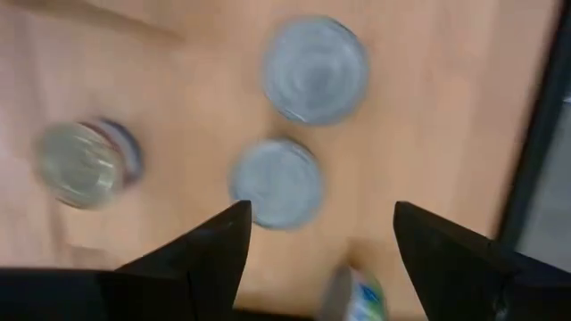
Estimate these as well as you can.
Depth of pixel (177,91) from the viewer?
277 mm
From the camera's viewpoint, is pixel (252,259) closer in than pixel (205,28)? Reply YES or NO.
NO
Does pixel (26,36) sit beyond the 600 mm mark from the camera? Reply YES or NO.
NO
